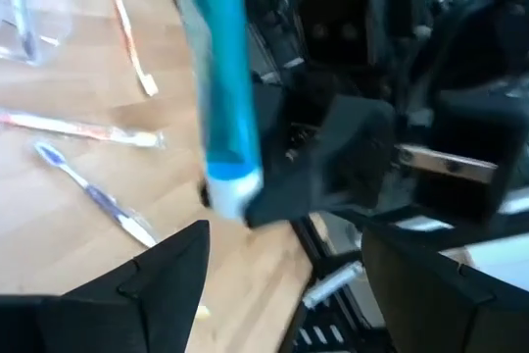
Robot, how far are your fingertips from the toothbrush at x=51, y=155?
Measured from the fingertips, the toothbrush at x=51, y=155 is 34cm away.
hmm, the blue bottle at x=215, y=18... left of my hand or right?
With the gripper as reference, the blue bottle at x=215, y=18 sits to the left.
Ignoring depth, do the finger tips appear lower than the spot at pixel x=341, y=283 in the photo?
No.
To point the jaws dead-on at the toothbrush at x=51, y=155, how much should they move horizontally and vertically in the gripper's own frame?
Aligning the claw with the toothbrush at x=51, y=155 in the tool frame takes 24cm to the left and 4cm down.
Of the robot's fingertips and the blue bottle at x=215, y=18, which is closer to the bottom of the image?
The robot's fingertips are nearer the bottom of the image than the blue bottle at x=215, y=18.
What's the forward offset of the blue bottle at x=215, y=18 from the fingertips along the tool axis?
Looking down the gripper's axis, the fingertips are behind the blue bottle at x=215, y=18 by 2cm.
